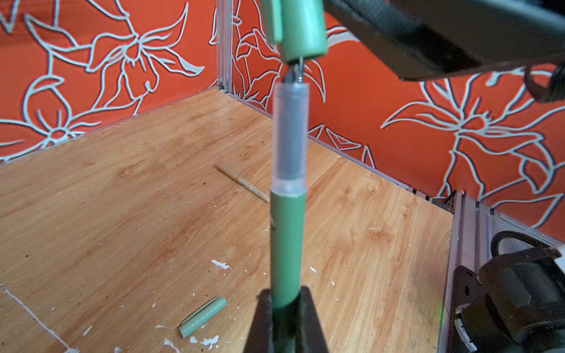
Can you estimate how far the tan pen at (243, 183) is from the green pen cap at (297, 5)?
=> 426 millimetres.
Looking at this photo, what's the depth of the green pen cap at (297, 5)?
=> 56 millimetres.
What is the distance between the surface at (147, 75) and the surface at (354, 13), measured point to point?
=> 661 millimetres.
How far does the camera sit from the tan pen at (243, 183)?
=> 472 millimetres.
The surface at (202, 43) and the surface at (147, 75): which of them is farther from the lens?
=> The surface at (202, 43).
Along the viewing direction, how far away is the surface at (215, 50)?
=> 730 millimetres.
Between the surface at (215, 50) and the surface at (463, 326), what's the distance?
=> 814 millimetres.
